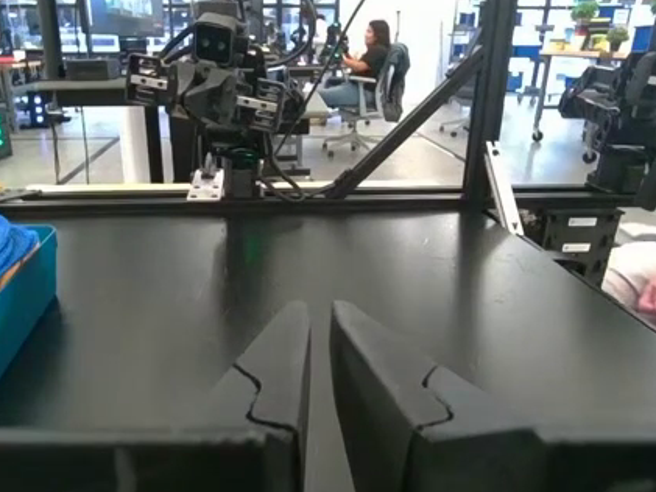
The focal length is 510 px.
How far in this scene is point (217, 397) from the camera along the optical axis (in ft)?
0.211

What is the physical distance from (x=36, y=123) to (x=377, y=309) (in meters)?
5.593

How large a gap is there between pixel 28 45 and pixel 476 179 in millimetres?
5165

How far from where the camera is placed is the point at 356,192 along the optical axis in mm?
799

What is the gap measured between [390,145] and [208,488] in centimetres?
73.3

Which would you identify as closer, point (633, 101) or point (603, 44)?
point (633, 101)

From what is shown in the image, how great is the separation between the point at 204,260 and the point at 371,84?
413.2cm

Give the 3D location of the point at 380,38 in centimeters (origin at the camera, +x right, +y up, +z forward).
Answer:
(43.2, 174.5, 427.5)

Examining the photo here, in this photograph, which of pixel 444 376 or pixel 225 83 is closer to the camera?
pixel 444 376

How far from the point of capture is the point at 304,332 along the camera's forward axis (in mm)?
89

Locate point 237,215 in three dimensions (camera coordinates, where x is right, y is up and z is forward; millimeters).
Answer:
(-131, 44, 717)

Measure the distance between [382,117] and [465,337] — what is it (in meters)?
4.253

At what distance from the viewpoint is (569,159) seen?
13.632ft

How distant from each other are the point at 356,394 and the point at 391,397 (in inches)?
0.70

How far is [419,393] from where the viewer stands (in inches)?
2.67

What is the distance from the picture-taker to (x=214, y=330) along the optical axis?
434 millimetres

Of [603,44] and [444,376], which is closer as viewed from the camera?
[444,376]

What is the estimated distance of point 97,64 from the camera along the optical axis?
1.258 metres

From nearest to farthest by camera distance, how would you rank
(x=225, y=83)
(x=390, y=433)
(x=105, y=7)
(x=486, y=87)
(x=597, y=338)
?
1. (x=390, y=433)
2. (x=597, y=338)
3. (x=225, y=83)
4. (x=486, y=87)
5. (x=105, y=7)

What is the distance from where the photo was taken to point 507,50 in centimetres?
71.8

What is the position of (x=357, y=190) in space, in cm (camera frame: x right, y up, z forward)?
(4.4, 8.7, 80.2)

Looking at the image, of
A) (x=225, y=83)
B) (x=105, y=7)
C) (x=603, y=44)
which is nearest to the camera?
(x=225, y=83)

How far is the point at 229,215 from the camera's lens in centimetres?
71.6
